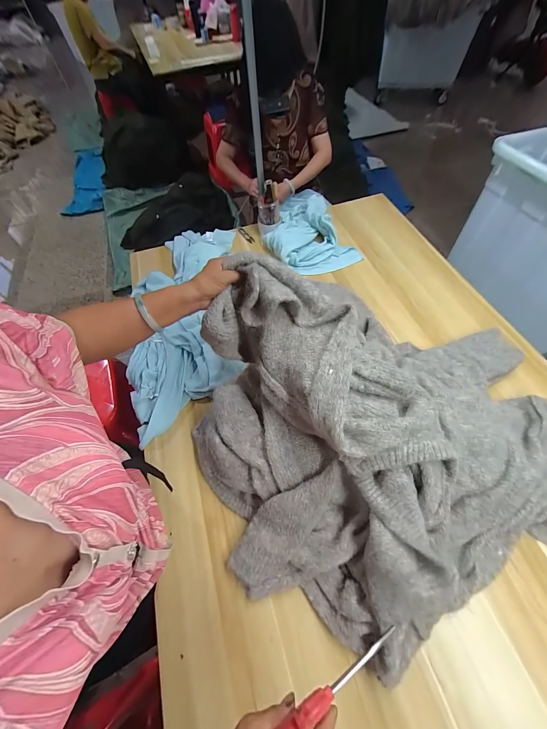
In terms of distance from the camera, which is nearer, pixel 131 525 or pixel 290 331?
pixel 131 525

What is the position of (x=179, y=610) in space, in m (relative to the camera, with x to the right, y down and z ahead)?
(-0.168, 0.439, 0.486)

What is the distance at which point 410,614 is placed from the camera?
1.271ft

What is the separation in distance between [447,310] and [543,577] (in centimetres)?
63.7

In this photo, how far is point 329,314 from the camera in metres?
0.471

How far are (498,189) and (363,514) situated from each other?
127.1 cm

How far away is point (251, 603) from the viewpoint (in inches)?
19.33

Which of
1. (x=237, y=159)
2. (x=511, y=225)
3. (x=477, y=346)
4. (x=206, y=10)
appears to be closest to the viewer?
(x=477, y=346)

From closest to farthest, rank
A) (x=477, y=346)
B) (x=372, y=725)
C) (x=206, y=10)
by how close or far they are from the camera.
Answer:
(x=372, y=725) → (x=477, y=346) → (x=206, y=10)

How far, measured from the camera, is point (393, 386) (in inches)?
16.89

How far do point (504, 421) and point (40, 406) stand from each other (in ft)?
2.342

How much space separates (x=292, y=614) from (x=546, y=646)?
412 mm

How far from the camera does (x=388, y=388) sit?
0.433 metres

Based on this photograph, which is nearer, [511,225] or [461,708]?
[461,708]

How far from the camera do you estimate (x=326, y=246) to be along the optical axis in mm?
910

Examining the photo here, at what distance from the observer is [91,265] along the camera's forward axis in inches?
76.11

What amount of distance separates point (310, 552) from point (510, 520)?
1.188 feet

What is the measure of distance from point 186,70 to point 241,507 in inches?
96.90

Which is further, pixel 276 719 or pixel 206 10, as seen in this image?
pixel 206 10

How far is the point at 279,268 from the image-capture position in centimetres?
45.4

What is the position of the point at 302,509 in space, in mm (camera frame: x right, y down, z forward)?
(50, 245, 460)

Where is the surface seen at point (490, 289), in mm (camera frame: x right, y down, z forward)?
(1030, -355, 1295)

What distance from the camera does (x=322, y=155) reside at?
3.889 ft
